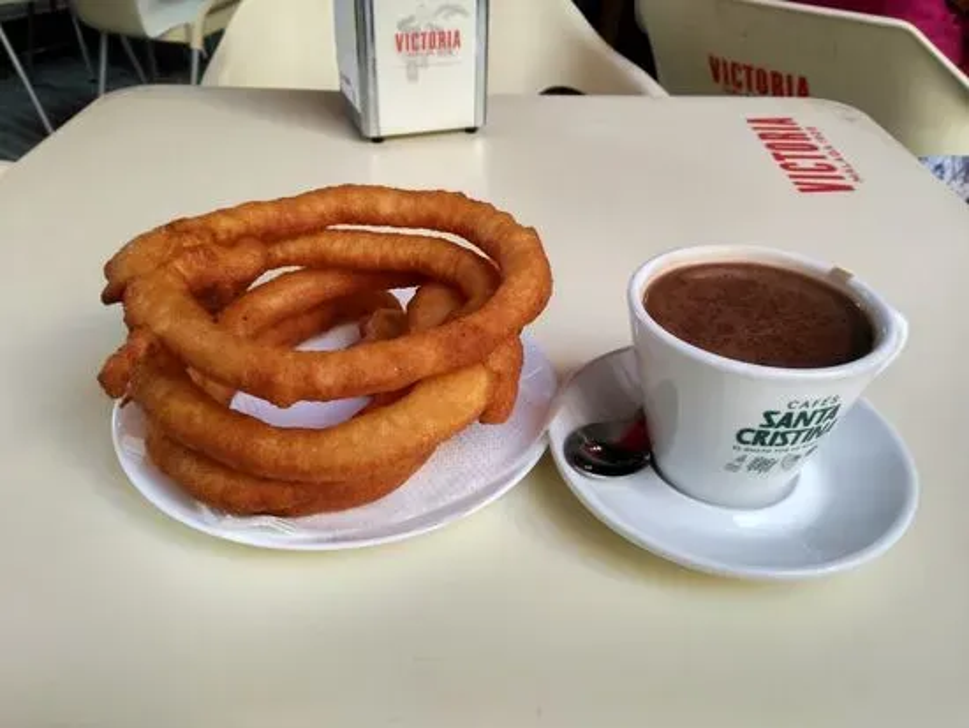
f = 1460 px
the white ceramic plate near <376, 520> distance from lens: 57.9 centimetres
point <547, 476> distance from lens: 62.9 centimetres
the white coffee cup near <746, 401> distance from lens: 56.1 centimetres
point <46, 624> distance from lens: 55.2 centimetres
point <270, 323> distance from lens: 65.9 centimetres
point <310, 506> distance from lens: 57.9 centimetres
